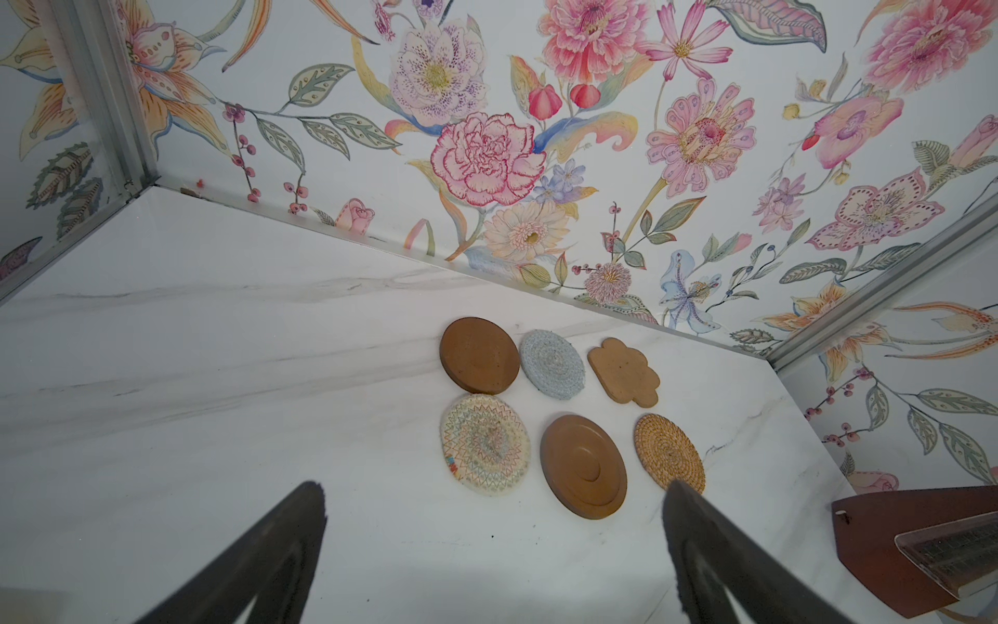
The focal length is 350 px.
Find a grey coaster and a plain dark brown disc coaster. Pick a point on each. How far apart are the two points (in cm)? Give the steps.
Grey coaster: at (549, 356), depth ~ 50.2 cm
Plain dark brown disc coaster: at (480, 356), depth ~ 44.8 cm
Difference in the image plane ~ 9.7 cm
Depth difference = 50.2 - 44.8 = 5.4 cm
Total distance = sqrt(difference in the image plane**2 + depth difference**2) = sqrt(9.7**2 + 5.4**2) = 11.1 cm
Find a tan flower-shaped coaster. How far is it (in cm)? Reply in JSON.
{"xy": [625, 375], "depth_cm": 53.4}
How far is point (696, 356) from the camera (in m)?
0.65
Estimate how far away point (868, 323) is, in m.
0.66
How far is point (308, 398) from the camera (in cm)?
34.9
